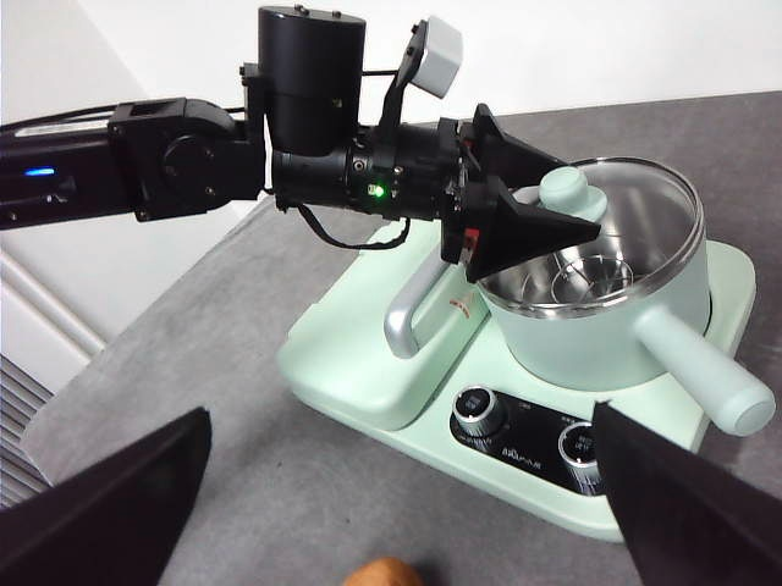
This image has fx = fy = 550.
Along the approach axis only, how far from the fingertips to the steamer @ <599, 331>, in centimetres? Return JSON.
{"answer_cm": 20.6}
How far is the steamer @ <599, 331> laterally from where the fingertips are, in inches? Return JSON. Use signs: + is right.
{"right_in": 4.8}
